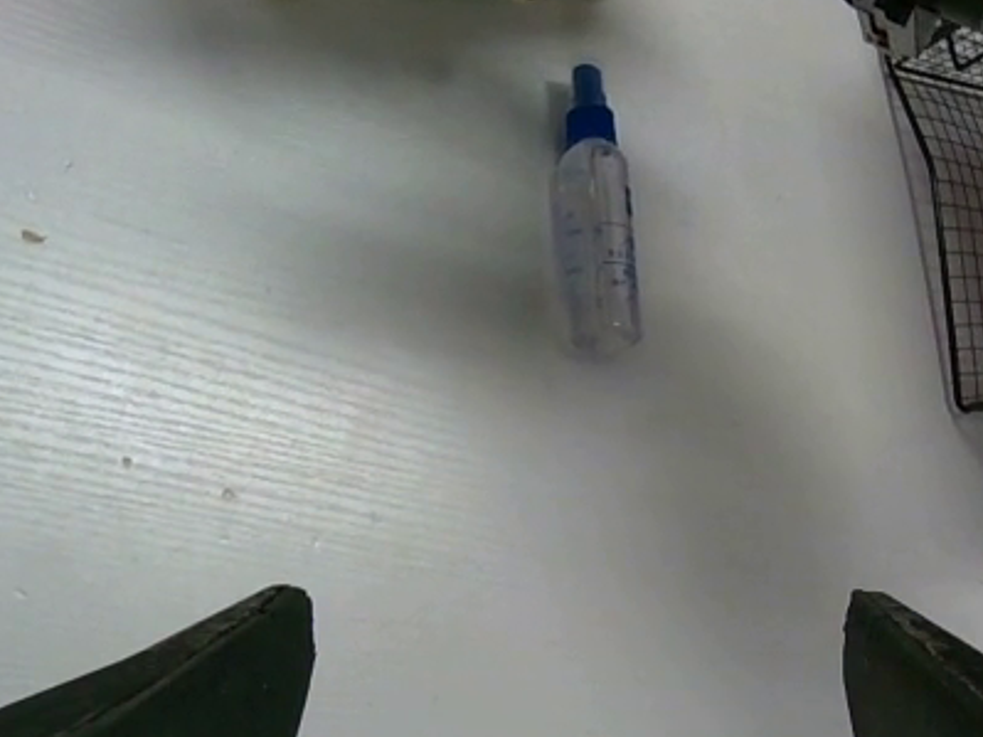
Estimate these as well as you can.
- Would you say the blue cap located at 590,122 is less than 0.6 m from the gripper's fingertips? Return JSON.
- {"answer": true}
